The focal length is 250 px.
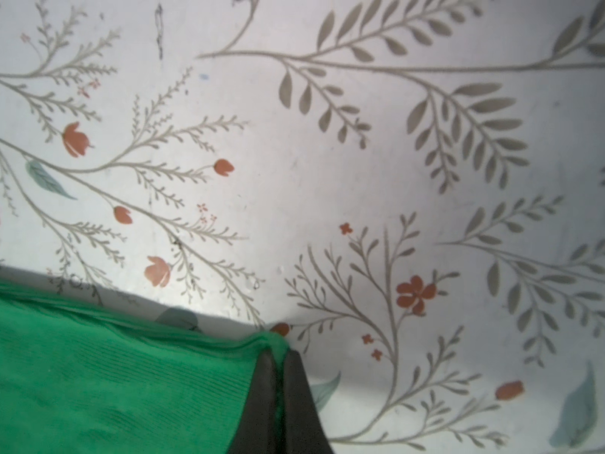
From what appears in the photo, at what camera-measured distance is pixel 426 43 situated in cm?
8.1

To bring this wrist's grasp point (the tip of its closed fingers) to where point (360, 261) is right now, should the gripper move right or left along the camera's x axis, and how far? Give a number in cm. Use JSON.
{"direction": "right", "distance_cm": 3.0}

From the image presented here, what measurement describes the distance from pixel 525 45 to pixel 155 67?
0.118 metres

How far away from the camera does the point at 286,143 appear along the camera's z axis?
8.7 cm

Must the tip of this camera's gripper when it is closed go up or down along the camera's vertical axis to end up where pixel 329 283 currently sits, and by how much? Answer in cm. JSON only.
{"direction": "up", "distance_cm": 2.9}

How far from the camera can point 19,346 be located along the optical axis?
10.1cm

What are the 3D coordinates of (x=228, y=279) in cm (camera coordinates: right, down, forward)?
(-2.9, 1.9, 9.7)

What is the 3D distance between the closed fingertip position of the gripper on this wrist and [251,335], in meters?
0.015

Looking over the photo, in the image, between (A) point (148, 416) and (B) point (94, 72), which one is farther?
(A) point (148, 416)

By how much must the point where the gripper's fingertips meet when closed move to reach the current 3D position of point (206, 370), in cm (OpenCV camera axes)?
(-2.9, 0.6, 0.6)

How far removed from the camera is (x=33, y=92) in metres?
0.086

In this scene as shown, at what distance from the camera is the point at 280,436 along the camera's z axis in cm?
7.4

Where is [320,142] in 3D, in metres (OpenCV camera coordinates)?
(0.006, -0.027, 0.087)

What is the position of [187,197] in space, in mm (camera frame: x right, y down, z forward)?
(-43, -10, 91)

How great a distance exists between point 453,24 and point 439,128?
28 millimetres

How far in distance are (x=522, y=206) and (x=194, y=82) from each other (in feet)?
0.381

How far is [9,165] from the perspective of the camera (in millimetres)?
91

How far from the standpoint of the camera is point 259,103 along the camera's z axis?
0.279 feet

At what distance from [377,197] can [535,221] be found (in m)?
0.050

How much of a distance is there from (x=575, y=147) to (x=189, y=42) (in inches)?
5.02

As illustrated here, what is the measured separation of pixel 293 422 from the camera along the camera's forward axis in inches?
2.47

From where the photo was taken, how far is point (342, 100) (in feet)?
0.277
